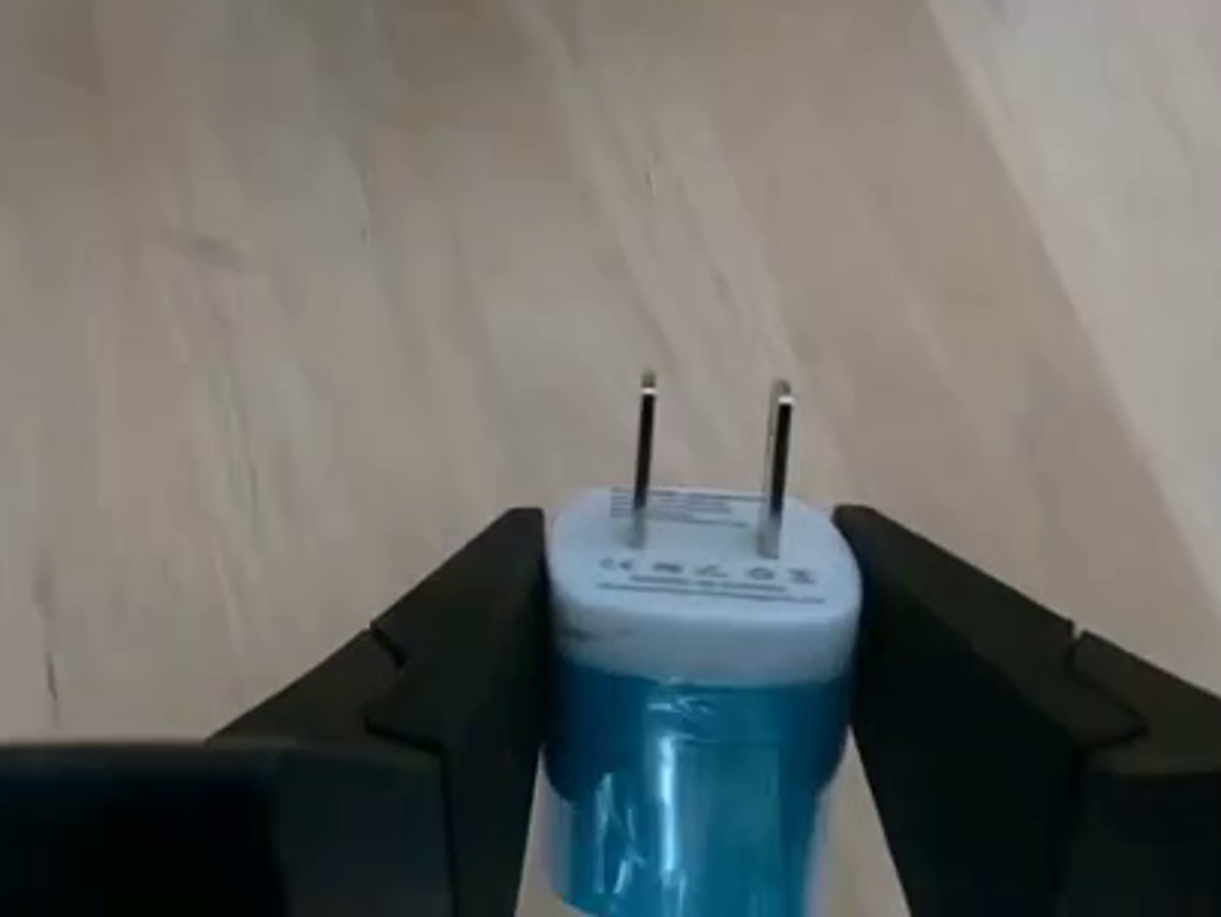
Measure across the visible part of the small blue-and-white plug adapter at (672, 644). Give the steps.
Actual span ≈ 2.6 cm
Edge pixels: (557, 644), (852, 644)
Span in pixels = 852 - 557 = 295 px
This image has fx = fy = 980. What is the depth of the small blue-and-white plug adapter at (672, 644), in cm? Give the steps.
Depth = focal length * actual span / span in pixels = 980 * 2.6 / 295 = 8.6 cm
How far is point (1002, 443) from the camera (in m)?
0.15
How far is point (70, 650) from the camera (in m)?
0.13
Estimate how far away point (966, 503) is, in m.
0.15
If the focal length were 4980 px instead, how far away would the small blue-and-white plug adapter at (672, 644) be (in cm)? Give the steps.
Depth = focal length * actual span / span in pixels = 4980 * 2.6 / 295 = 43.9 cm
